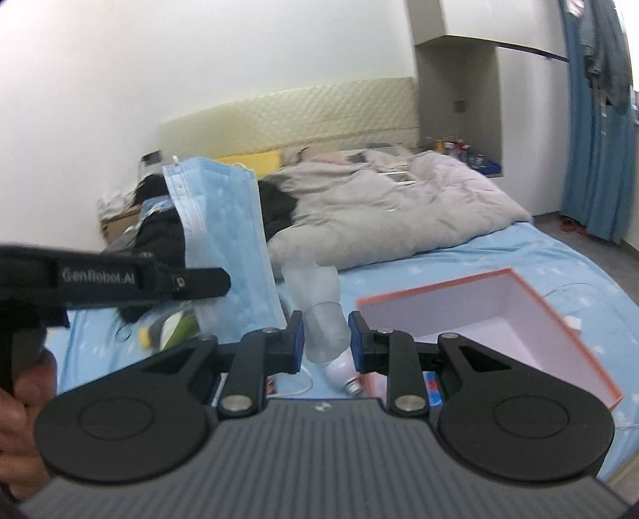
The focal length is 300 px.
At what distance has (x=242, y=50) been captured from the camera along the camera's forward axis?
5.289ft

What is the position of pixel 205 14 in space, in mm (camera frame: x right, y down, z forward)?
(-826, -1607, 1455)

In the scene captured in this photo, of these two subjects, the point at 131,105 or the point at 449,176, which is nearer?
the point at 449,176

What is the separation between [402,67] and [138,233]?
6.186ft

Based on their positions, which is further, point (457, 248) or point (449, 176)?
point (449, 176)

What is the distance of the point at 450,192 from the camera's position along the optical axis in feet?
3.283

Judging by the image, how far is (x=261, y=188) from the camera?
1047 mm

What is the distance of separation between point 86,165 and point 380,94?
200.2 cm

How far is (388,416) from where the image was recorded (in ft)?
0.171

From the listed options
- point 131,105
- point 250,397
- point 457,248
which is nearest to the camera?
point 250,397

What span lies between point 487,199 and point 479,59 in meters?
1.238

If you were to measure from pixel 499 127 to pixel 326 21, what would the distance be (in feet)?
4.358

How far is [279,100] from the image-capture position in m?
1.733

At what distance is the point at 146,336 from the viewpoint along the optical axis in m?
0.510

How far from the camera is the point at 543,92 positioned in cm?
137.5

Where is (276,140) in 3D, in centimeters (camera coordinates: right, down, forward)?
(-31.2, -69.4, 183.3)

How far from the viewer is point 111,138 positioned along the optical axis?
168.3 centimetres

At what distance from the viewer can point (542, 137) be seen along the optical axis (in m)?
1.526

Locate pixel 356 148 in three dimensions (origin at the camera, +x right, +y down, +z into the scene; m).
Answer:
(0.209, -0.648, 1.873)

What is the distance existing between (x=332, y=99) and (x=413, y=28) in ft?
2.518

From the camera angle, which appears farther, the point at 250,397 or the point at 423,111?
the point at 423,111

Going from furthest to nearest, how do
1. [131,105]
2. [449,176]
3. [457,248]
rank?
1. [131,105]
2. [449,176]
3. [457,248]

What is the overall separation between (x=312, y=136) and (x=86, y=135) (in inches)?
61.11
